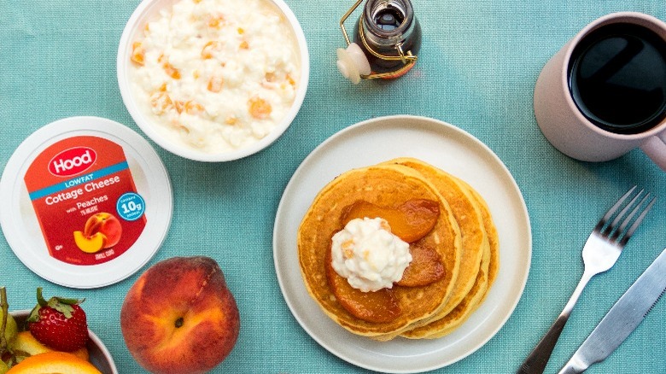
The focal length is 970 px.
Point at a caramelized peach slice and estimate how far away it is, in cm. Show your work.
Pixel: (399, 217)
Edges: (344, 212), (436, 220)
Span in pixels = √((436 - 344)² + (220 - 212)²) = 92 px
Actual span ≈ 6.0 cm
Depth = focal length · actual span / span in pixels = 970 · 6.0 / 92 = 63.3 cm
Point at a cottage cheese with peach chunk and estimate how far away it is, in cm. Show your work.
Pixel: (369, 254)
Edges: (333, 236), (404, 271)
Span in pixels = √((404 - 333)² + (271 - 236)²) = 79 px
Actual span ≈ 4.9 cm
Depth = focal length · actual span / span in pixels = 970 · 4.9 / 79 = 60.2 cm
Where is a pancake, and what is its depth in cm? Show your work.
Pixel: (469, 238)
Edges: (436, 329), (450, 175)
Span in pixels = √((450 - 436)² + (329 - 175)²) = 155 px
Actual span ≈ 10.1 cm
Depth = focal length · actual span / span in pixels = 970 · 10.1 / 155 = 63.2 cm
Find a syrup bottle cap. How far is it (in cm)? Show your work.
Pixel: (353, 62)
Edges: (347, 47), (359, 81)
Span in pixels = √((359 - 347)² + (81 - 47)²) = 36 px
Actual span ≈ 2.4 cm
Depth = focal length · actual span / span in pixels = 970 · 2.4 / 36 = 64.7 cm
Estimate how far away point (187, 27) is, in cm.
60.4
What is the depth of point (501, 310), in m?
0.665
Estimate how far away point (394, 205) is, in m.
0.635
